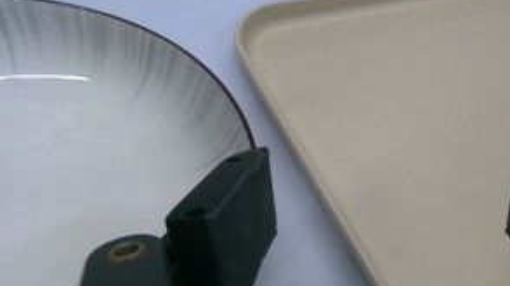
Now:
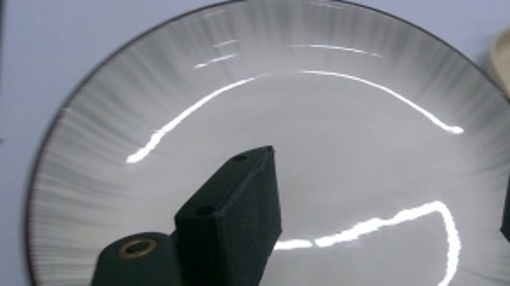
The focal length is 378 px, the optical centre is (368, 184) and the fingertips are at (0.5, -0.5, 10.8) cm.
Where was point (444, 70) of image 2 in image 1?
[155, 59]
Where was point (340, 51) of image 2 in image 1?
[28, 51]
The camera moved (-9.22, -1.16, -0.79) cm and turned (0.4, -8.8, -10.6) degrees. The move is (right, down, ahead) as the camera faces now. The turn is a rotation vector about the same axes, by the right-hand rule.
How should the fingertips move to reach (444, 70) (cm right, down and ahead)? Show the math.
Match in image 1: (155, 59)
Lens distortion: small
Without the rotation = (155, 59) rotated by (-0.4, 8.8, 10.6) degrees = (250, 40)
Parallax in x = 250 − 444 = -194 px
Pixels from centre = 250 − 368 = -118 px
Depth = (focal length × move right − pixels from centre × move ahead) / parallax = (378 × (-9.22) − (-118) × (-0.79)) / (-194) = (-3485.16 − 93.22) / (-194) = -3578.38 / (-194) = 18.4 cm
Right of the camera = (x − centre x) × depth / focal length = (444 − 368) × 18.4 / 378 = 3.7 cm
Down from the camera = (y − centre y) × depth / focal length = (70 − 184) × 18.4 / 378 = -5.5 cm
Offset = (right, down, depth) − fingertips = (3.7, -5.5, 18.4) − (0.5, -0.5, 10.8) = (3.2, -5.0, 7.6) cm
Is that point where the fingertips would close? no
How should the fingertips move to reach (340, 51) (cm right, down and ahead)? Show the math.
Match in image 1: (28, 51)
Lens distortion: small
Without the rotation = (28, 51) rotated by (-0.4, 8.8, 10.6) degrees = (147, 19)
Parallax in x = 147 − 340 = -193 px
Pixels from centre = 147 − 368 = -221 px
Depth = (focal length × move right − pixels from centre × move ahead) / parallax = (378 × (-9.22) − (-221) × (-0.79)) / (-193) = (-3485.16 − 174.59) / (-193) = -3659.75 / (-193) = 19.0 cm
Right of the camera = (x − centre x) × depth / focal length = (340 − 368) × 19.0 / 378 = -1.4 cm
Down from the camera = (y − centre y) × depth / focal length = (51 − 184) × 19.0 / 378 = -6.7 cm
Offset = (right, down, depth) − fingertips = (-1.4, -6.7, 19.0) − (0.5, -0.5, 10.8) = (-1.9, -6.2, 8.2) cm
Is that point where the fingertips would close? no
